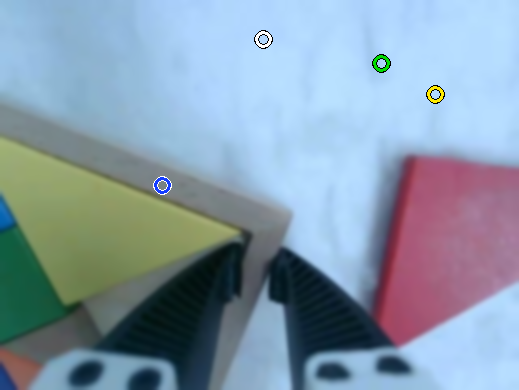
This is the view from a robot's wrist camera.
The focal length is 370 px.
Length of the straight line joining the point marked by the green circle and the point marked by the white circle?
3.6 centimeters
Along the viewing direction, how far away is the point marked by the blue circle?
12.5 centimeters
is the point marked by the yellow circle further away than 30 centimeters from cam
nope
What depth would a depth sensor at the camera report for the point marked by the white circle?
11.3 centimeters
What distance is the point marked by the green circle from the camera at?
10.9 centimeters
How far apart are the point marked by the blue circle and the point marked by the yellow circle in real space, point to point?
9.0 centimeters
